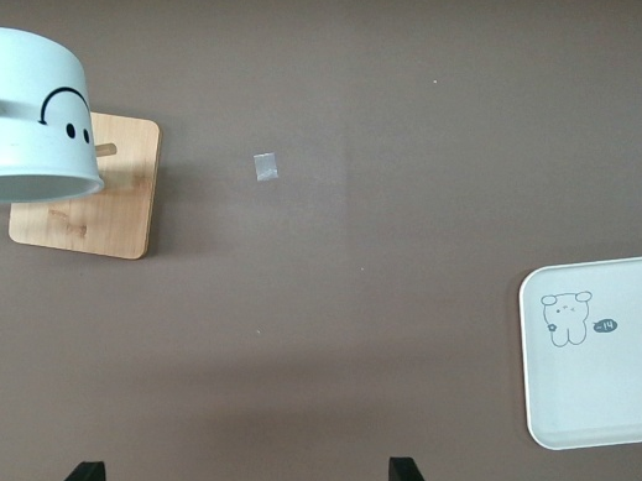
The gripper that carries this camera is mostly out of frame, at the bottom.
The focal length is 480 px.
Question: Check whether the cup @ x=11, y=113 sits less than 10 centimeters away from the jaw tips.
Answer: nope

